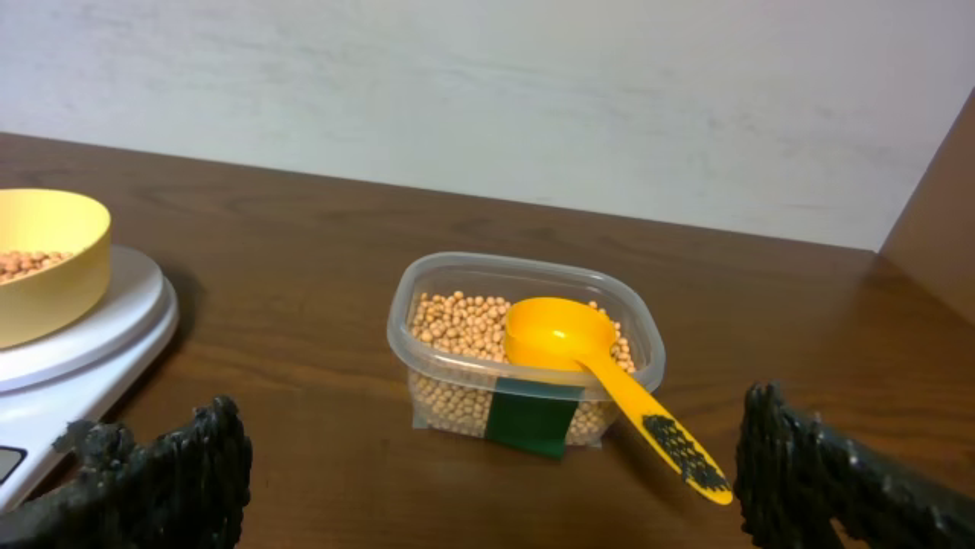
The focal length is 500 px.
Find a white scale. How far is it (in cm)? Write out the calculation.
Pixel: (69, 372)
Opposite edges: (30, 342), (104, 412)
Size in the image = √((104 − 30)² + (412 − 342)²) = 102 px
Physical size ≈ 5.4 cm
Distance from the camera = focal length × physical size / size in the image = 500 × 5.4 / 102 = 26.5 cm
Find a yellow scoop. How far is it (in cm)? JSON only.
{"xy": [559, 334], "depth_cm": 28.7}
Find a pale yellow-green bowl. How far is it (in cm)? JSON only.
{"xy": [52, 220], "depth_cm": 31.4}
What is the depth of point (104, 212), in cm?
30.3
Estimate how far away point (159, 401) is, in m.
0.291
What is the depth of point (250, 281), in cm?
40.5
